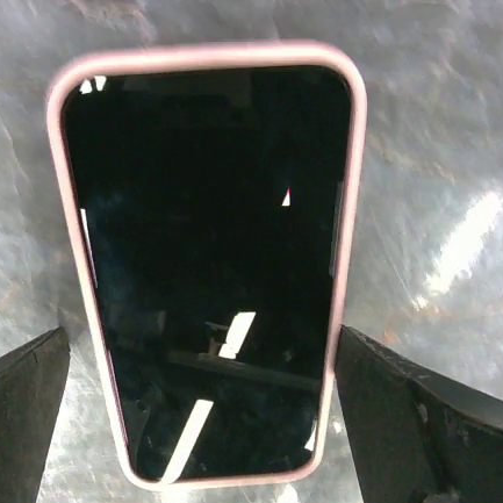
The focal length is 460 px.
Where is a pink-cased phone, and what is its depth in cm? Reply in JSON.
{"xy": [285, 52], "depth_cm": 10.7}
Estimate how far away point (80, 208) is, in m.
0.123
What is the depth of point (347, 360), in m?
0.134
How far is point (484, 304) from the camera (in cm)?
15.2
